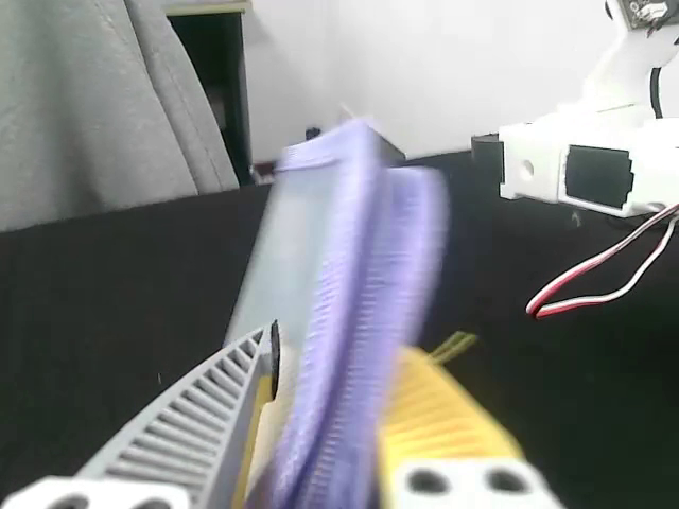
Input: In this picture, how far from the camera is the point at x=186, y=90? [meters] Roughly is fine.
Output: 0.59 meters.
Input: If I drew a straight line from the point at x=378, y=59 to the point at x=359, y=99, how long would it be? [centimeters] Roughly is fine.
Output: 19 centimeters.
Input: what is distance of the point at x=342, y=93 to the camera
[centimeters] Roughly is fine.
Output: 179 centimeters.
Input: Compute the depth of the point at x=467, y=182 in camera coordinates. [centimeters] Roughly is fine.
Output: 55 centimeters.
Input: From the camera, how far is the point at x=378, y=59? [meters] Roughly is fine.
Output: 1.52 meters.
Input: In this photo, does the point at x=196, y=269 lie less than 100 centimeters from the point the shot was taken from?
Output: Yes.
